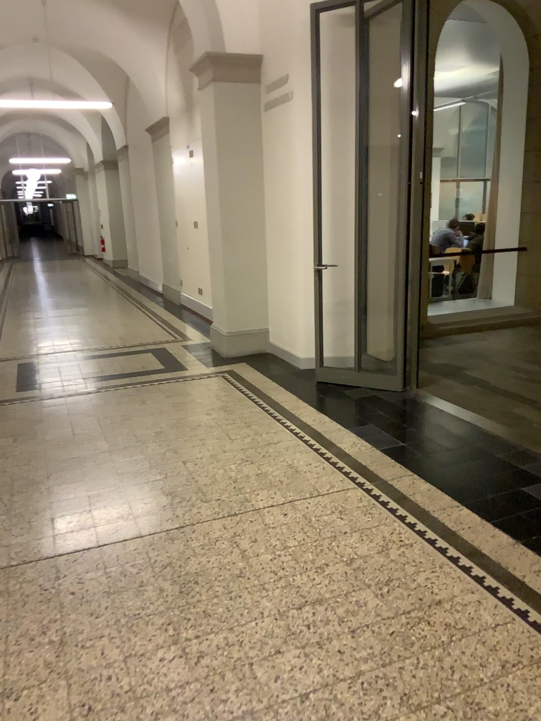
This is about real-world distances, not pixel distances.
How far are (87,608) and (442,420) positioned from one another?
9.29 feet

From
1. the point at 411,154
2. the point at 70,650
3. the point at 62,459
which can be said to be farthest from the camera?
the point at 411,154

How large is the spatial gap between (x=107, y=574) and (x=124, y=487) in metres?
0.86

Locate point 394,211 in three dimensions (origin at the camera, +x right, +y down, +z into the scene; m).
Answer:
(1.02, -1.15, 4.86)

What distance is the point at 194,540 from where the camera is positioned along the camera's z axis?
2859 millimetres

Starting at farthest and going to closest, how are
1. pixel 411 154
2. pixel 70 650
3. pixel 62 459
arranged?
pixel 411 154, pixel 62 459, pixel 70 650

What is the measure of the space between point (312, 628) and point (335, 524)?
2.56 ft

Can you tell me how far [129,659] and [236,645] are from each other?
1.25ft

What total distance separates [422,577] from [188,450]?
6.18 ft

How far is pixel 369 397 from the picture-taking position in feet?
16.1

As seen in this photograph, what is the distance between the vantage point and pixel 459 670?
201 cm

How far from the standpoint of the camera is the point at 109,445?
13.3ft

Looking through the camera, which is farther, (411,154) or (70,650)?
(411,154)

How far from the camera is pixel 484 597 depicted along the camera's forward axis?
237 cm

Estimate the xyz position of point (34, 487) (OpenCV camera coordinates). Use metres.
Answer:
(-1.37, 0.79, 3.47)

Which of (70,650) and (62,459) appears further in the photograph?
(62,459)

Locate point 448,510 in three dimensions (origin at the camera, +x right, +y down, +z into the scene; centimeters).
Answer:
(92, 81, 306)

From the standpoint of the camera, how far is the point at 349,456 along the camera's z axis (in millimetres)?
3783

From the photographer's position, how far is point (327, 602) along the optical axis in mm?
2379

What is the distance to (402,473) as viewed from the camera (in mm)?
3502

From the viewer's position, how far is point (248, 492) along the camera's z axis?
3342mm

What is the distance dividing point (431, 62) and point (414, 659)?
4.17 metres
